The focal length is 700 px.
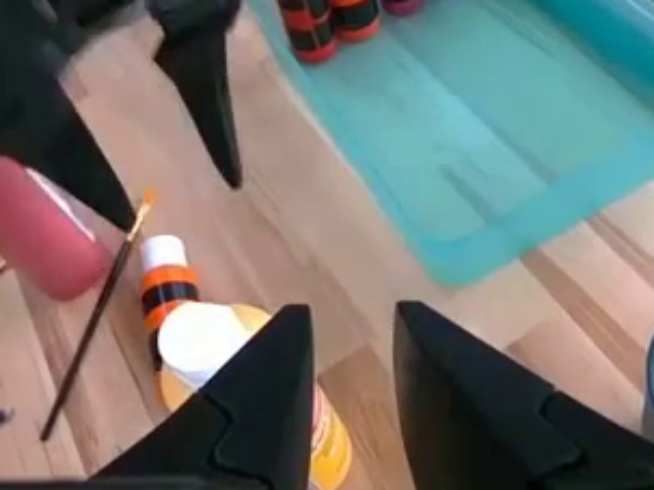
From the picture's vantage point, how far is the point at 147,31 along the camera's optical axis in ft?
1.837

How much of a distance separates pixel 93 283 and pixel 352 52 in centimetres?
24.1

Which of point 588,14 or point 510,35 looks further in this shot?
point 510,35

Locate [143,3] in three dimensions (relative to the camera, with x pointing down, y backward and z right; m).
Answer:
(-0.085, -0.239, -0.065)

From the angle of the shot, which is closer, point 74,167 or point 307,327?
point 307,327

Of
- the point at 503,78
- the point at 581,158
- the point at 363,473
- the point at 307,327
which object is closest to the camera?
the point at 307,327

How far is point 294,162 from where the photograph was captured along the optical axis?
0.463 m

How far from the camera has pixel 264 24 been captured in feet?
1.640

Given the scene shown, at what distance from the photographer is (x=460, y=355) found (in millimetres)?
86

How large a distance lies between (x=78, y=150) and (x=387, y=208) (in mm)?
205

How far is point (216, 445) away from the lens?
0.207 feet

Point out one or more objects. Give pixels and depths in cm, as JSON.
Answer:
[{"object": "translucent green tray", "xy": [609, 80], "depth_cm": 43.8}]

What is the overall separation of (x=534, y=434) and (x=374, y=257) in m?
0.351

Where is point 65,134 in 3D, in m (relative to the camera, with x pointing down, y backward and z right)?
(-0.045, -0.277, -0.106)

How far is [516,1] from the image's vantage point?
48.9cm

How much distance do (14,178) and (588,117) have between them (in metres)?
0.336

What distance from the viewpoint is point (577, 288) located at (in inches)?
15.15

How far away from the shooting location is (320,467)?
317 mm
